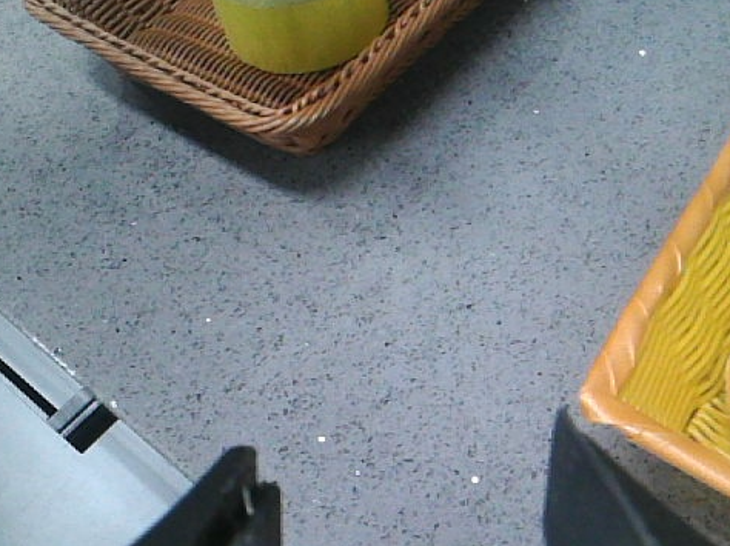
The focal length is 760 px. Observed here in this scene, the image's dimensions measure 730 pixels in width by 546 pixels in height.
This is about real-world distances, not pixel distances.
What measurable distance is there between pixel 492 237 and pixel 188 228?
0.174m

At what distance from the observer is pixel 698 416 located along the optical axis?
0.317 m

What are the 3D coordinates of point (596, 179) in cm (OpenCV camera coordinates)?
(13.1, -5.3, 42.5)

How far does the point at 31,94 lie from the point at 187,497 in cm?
50.8

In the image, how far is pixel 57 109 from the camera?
1.702 feet

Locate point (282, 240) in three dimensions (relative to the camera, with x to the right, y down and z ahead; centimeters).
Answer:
(-4.6, -1.8, 42.8)

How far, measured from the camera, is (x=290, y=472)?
0.345m

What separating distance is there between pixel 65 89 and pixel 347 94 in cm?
23.6

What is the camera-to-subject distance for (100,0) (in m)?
0.516

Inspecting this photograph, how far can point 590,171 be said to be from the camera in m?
0.429

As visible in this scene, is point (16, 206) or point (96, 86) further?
point (96, 86)

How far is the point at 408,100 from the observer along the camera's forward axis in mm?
482

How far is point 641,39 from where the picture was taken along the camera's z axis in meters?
0.490

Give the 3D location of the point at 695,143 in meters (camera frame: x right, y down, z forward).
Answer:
(0.189, -0.074, 0.431)

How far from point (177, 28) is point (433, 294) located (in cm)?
28.5

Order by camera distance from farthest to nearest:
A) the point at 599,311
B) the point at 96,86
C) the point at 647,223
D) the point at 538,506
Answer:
1. the point at 96,86
2. the point at 647,223
3. the point at 599,311
4. the point at 538,506

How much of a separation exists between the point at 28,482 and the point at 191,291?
1030 mm

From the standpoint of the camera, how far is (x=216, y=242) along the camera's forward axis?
0.433 m

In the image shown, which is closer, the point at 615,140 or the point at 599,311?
the point at 599,311

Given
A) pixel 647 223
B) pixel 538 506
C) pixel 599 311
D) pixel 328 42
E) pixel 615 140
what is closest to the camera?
pixel 538 506

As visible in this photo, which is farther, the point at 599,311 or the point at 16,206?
the point at 16,206

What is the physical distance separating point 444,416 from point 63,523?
1.069m

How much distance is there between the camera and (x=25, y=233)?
455mm
